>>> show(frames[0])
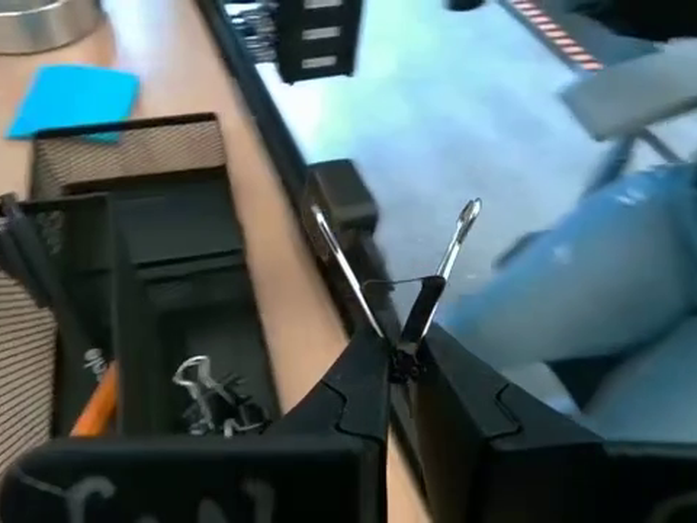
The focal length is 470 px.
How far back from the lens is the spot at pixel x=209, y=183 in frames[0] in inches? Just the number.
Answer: 12.8
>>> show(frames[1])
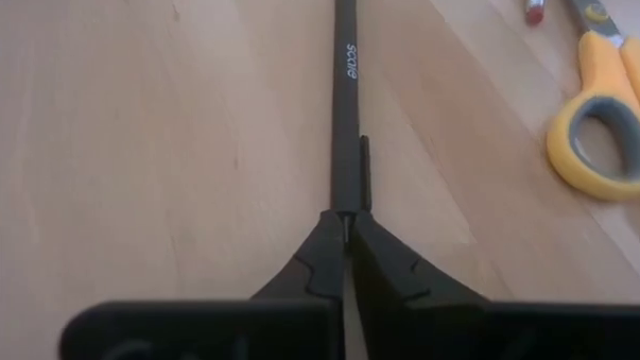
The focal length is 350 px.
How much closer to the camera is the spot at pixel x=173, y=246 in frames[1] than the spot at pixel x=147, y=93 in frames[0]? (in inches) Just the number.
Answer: 11.0
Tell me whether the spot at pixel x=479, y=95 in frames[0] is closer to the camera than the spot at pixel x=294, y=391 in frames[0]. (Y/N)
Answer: N
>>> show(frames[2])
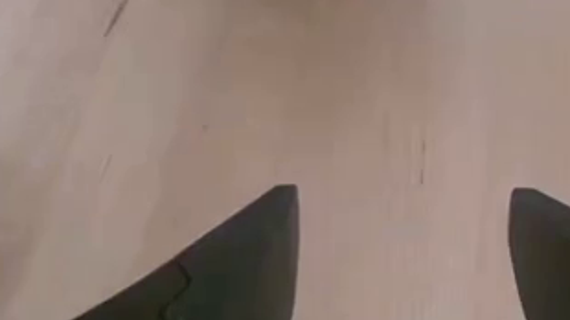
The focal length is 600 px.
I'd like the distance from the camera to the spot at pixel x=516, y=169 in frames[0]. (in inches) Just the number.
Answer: 55.9
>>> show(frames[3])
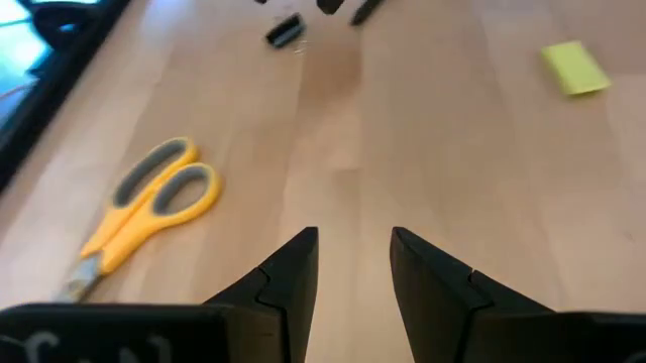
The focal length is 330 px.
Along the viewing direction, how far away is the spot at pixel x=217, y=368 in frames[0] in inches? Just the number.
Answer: 9.9
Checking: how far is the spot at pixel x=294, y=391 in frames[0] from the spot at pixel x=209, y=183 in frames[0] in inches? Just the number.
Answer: 6.3
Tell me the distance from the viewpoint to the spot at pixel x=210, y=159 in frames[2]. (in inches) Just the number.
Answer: 10.8
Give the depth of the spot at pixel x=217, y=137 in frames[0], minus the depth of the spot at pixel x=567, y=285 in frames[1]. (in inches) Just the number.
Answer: 8.3
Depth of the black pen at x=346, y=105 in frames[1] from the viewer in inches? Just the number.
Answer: 4.7
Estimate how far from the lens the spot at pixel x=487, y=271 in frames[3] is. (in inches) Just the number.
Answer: 6.2
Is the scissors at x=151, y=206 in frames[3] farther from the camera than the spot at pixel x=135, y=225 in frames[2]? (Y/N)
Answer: N
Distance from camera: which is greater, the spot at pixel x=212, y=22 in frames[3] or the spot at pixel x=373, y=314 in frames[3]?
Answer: spot at pixel x=212, y=22 in frames[3]
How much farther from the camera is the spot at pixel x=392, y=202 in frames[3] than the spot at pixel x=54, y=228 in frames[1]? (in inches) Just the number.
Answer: 3.7
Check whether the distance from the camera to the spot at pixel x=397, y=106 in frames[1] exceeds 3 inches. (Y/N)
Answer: Y
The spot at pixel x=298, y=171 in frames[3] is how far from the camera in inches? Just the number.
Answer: 8.3
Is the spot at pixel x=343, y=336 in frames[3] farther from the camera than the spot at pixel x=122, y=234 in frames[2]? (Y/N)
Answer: N
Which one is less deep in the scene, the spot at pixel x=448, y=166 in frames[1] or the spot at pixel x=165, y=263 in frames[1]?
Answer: spot at pixel x=165, y=263 in frames[1]
